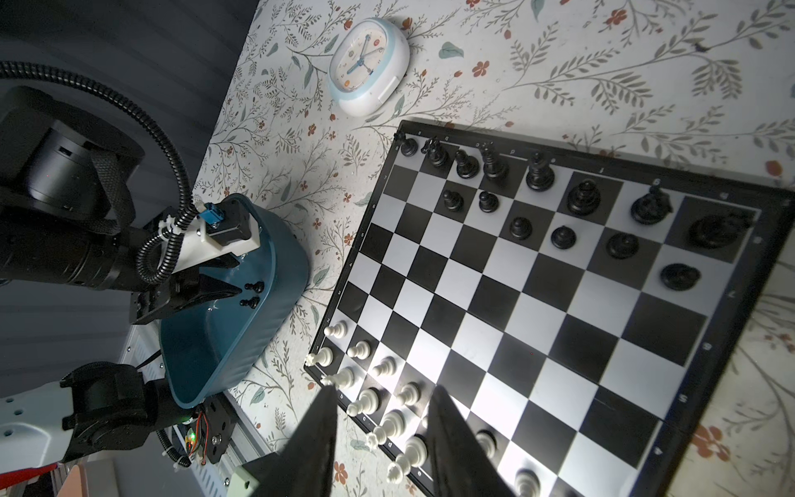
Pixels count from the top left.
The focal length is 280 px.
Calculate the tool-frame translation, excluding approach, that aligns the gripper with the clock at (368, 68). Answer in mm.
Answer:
You'd move 14 millimeters to the left and 111 millimeters up.
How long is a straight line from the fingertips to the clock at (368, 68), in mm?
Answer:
The gap is 333 millimeters.
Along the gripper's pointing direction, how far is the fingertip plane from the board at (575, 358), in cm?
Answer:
The board at (575, 358): 7.6 centimeters.
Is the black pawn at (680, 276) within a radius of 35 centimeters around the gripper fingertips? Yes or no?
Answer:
Yes
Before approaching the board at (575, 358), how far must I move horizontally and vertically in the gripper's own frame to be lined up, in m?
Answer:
The sideways and vertical offset from the gripper's axis to the board at (575, 358) is 0.135 meters to the right and 0.067 meters down.
